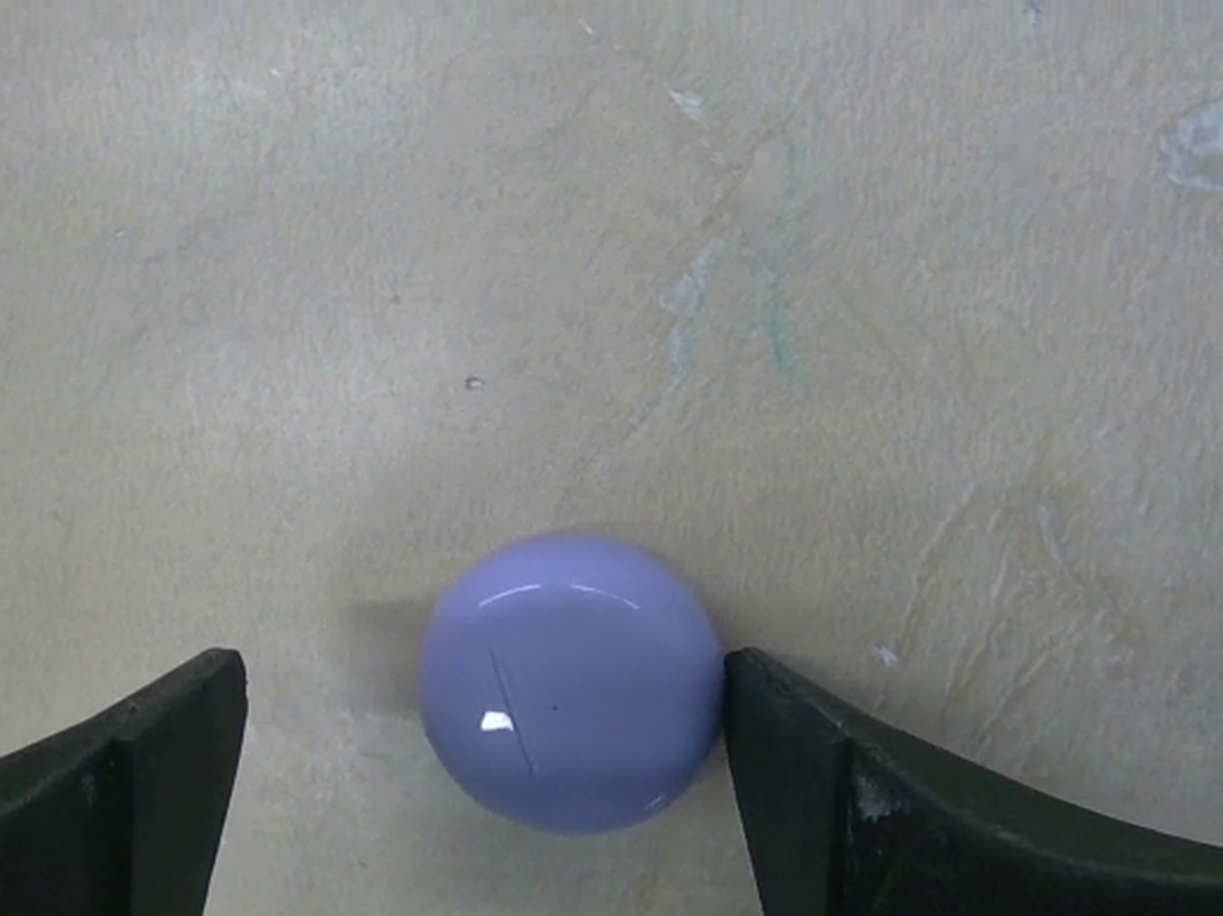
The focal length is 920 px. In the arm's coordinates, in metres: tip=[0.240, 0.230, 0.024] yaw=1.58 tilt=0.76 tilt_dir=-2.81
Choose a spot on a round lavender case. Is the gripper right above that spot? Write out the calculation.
Round lavender case: pixel (570, 654)
Going straight down, the gripper lands at: (481, 672)
Offset right in the picture ≈ 0.015 m
Offset up in the picture ≈ 0.005 m
Picture right, in the arm's axes = (cos(yaw), sin(yaw)) = (cos(1.58), sin(1.58)) = (-0.009, 1.000)
Picture up, in the arm's axes = (-sin(yaw), cos(yaw)) = (-1.000, -0.009)
Move = offset right · picture right + offset up · picture up = 0.015 · (-0.009, 1.000) + 0.005 · (-1.000, -0.009) = (-0.005, 0.015) m
Goal = tip + move = (0.240, 0.230) + (-0.005, 0.015) = (0.235, 0.245) m
Distance to move = √((-0.005)² + 0.015²) = 0.016 m
Lined up (within 0.02 m)? 0.016 < 0.02, so yes
